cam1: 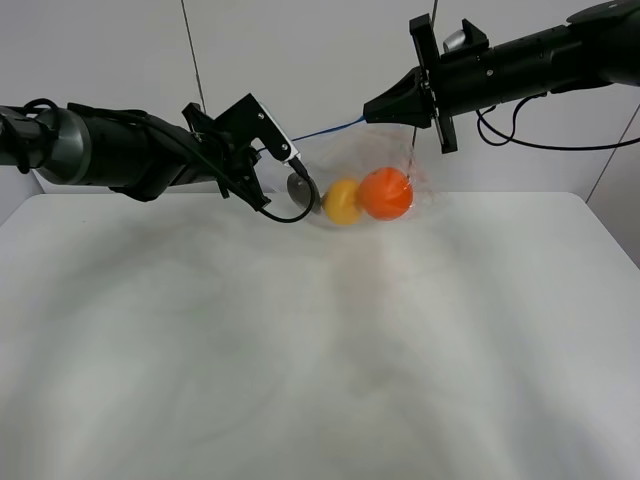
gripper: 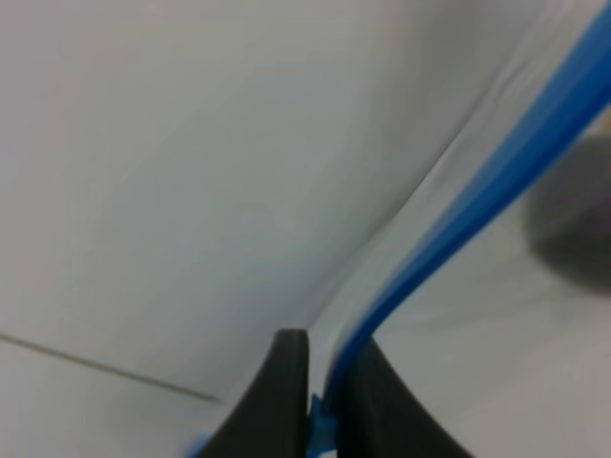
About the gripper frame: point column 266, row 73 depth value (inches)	13.2
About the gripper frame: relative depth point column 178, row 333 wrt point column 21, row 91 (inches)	2.8
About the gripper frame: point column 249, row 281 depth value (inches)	14.9
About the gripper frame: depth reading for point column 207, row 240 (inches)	14.3
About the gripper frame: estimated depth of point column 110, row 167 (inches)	12.9
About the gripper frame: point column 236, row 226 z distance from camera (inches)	14.3
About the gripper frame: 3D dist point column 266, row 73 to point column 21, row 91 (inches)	5.1
